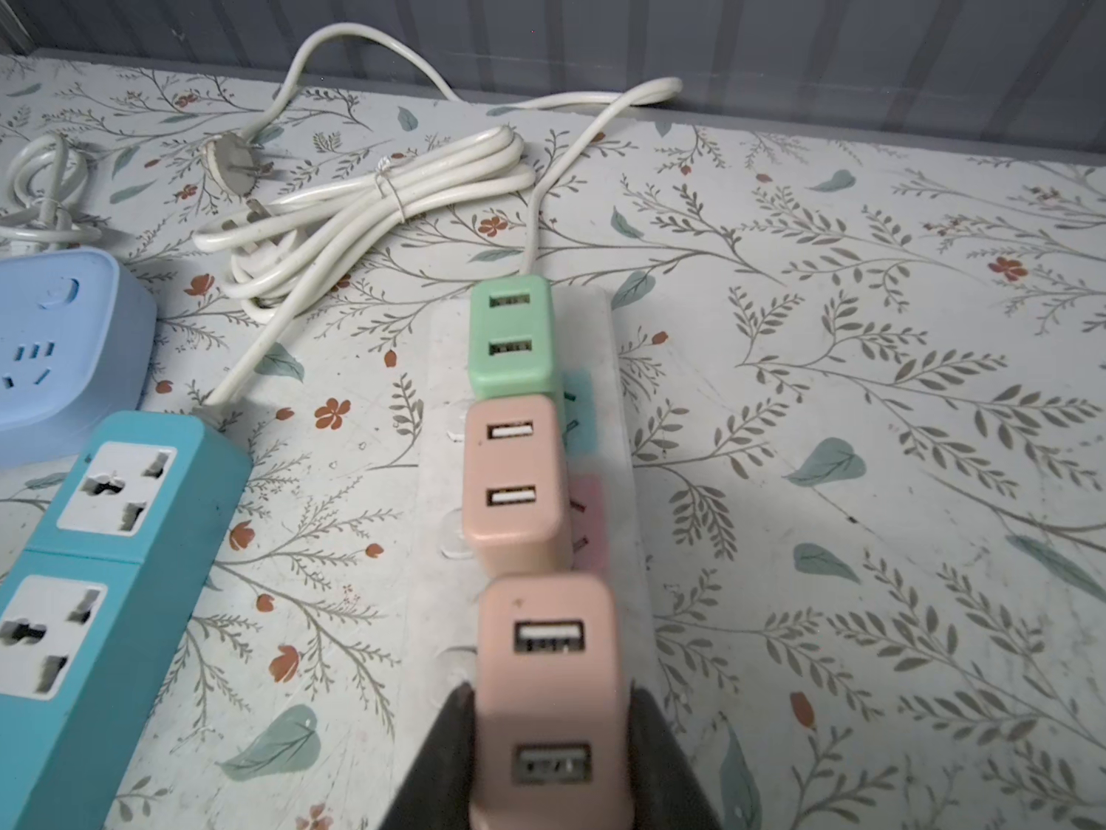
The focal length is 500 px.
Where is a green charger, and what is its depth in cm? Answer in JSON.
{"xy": [513, 367], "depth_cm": 14.1}
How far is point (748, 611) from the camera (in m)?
0.178
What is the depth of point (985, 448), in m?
0.199
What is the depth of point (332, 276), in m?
0.260
